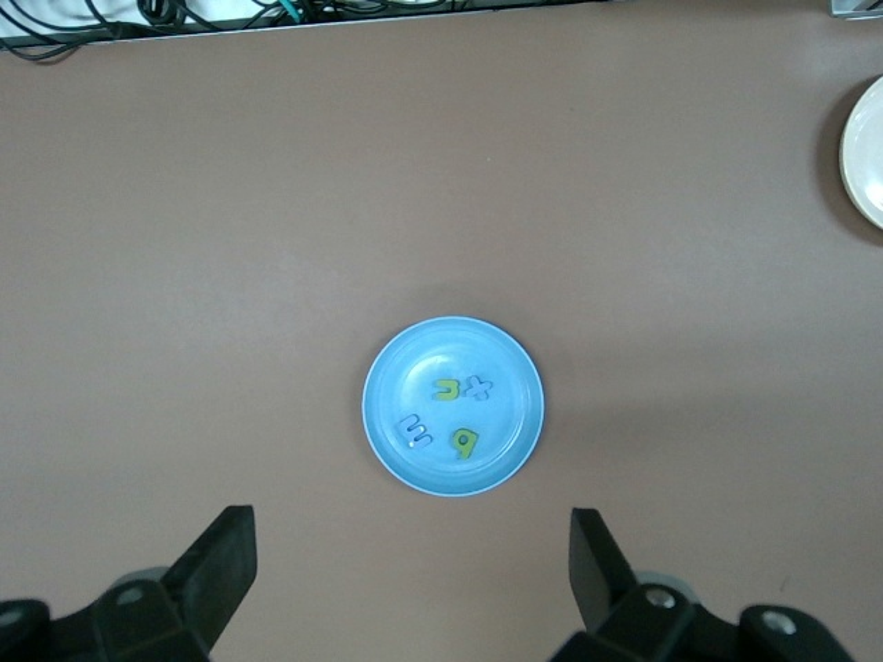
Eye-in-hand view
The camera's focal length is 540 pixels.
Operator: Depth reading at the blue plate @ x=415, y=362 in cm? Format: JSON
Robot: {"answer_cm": 60.7}
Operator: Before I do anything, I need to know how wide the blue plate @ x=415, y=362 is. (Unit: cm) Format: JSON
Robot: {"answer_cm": 20.1}
